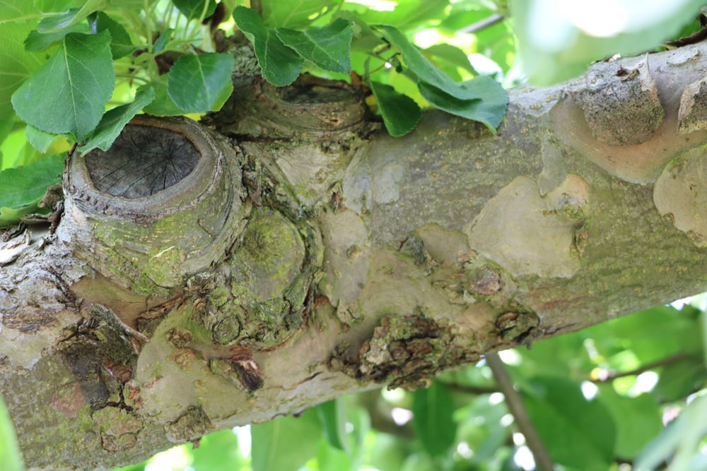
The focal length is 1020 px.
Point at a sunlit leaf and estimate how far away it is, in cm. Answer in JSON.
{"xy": [70, 87], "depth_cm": 51.3}
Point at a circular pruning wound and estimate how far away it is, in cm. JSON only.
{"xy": [142, 162], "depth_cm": 51.3}
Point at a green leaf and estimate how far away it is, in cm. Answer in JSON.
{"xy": [451, 91], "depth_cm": 55.2}
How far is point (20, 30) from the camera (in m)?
0.555
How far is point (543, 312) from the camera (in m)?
0.531
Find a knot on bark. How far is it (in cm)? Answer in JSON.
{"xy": [153, 204], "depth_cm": 48.8}
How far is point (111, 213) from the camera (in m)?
0.485
